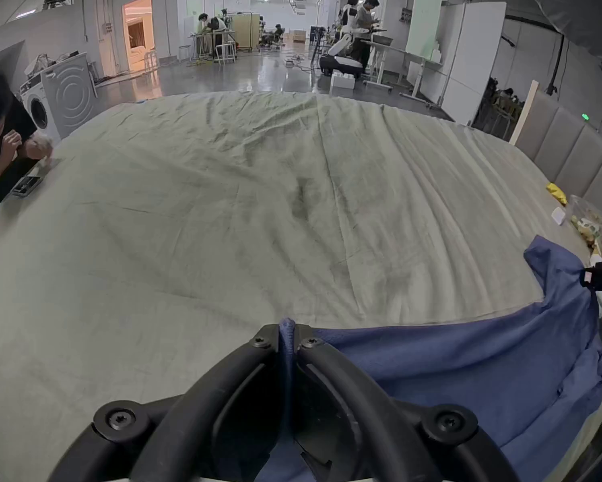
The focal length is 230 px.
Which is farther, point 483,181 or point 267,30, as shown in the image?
point 267,30

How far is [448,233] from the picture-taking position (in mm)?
312

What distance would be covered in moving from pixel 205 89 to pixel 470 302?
351.2 centimetres

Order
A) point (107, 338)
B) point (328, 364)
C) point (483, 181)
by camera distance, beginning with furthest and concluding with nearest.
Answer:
point (483, 181) > point (107, 338) > point (328, 364)

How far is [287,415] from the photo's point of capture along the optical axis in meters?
0.09

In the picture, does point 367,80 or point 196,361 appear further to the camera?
point 367,80

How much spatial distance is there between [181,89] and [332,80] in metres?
2.21

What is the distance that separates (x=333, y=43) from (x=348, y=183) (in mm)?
4135

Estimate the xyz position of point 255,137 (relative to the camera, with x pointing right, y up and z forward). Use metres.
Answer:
(-0.092, 0.213, 0.434)

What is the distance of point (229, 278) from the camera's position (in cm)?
23.1

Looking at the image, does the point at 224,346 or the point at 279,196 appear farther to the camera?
the point at 279,196

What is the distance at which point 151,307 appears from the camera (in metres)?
0.20

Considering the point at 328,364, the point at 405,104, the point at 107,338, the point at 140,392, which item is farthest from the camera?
the point at 405,104

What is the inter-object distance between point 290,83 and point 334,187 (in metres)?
3.23

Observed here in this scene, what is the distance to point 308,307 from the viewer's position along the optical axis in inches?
8.70

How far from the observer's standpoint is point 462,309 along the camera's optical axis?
0.759ft

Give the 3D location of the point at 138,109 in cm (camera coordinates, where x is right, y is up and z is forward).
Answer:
(-55.8, 44.9, 56.9)

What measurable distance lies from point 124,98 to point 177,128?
12.481 ft

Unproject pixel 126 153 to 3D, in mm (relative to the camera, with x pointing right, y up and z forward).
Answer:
(-381, 188, 378)

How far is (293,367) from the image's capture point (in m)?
0.09

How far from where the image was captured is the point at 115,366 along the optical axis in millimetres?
150

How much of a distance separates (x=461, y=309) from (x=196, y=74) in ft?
15.64

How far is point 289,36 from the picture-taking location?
4621 mm
